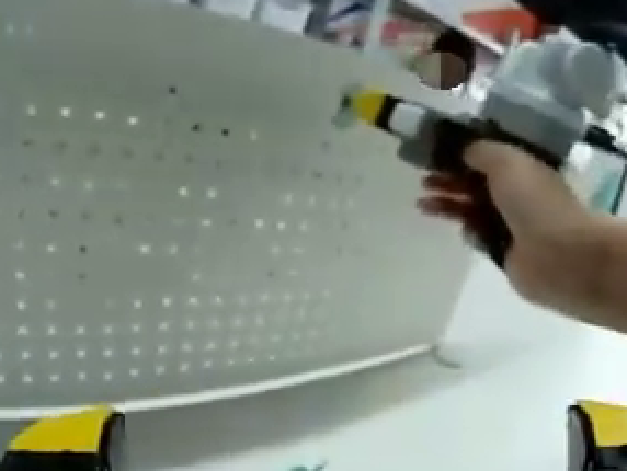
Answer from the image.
depth at point (297,369) ... 531 millimetres.
point (244,412) z-depth ... 466 millimetres.
point (393,246) distance from lens ... 539 millimetres.
point (373,231) camera range ... 509 millimetres.
3D dist point (112,358) to point (244,412) ... 154 millimetres.
point (112,358) vs point (432,12) nearer ... Point (112,358).
depth to point (571,327) ... 882 millimetres.
